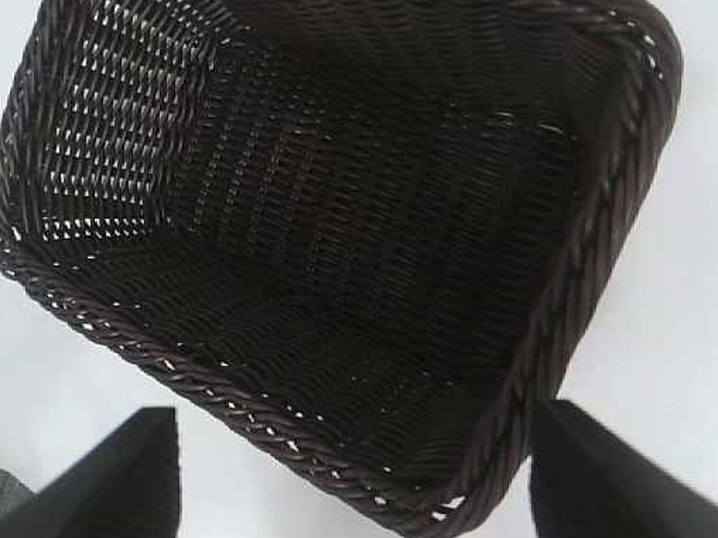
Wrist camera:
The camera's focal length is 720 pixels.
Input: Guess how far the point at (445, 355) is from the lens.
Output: 32 centimetres
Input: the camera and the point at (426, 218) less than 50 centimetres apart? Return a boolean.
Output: true
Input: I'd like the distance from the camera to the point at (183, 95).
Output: 38 centimetres
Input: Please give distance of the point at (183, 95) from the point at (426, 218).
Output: 15 centimetres
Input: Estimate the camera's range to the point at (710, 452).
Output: 28 centimetres
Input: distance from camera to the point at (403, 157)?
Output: 34 centimetres
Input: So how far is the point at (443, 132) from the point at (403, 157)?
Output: 2 centimetres
